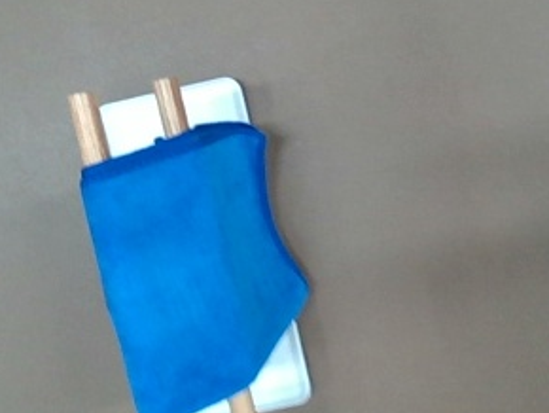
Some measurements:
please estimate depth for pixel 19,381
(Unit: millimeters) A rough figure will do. approx. 563 mm
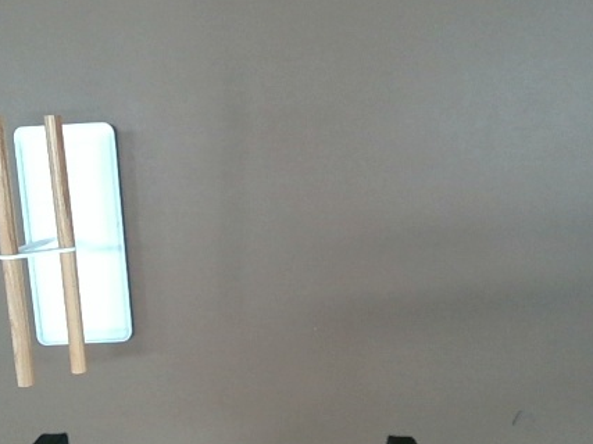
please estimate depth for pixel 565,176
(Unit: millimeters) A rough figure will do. approx. 628 mm
